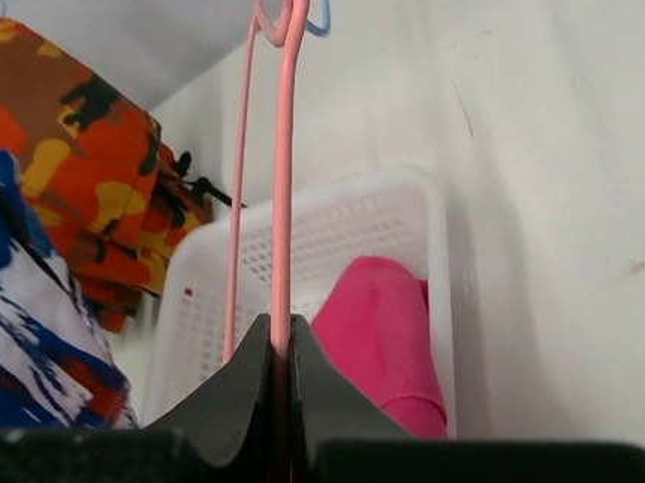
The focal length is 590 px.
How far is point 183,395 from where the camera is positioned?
0.49 metres

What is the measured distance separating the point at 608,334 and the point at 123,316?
18.73 inches

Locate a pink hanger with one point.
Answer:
(283, 166)

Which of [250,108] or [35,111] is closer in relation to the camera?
[35,111]

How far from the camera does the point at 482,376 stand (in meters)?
0.44

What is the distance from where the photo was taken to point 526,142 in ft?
1.63

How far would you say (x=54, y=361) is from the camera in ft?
1.23

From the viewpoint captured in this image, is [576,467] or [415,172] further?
[415,172]

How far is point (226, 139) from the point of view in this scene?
0.77m

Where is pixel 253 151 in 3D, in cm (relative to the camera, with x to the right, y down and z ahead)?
(-8.6, -11.0, 72.2)

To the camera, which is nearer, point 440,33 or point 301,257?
point 301,257

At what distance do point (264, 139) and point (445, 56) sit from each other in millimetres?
238

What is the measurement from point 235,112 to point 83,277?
1.031ft

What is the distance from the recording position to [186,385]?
49.9cm

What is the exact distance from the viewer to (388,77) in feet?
2.06

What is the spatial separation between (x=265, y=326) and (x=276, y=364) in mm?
21

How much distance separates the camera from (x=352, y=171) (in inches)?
23.84

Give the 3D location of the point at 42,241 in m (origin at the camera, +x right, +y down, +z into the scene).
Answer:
(-0.196, 0.000, 0.398)
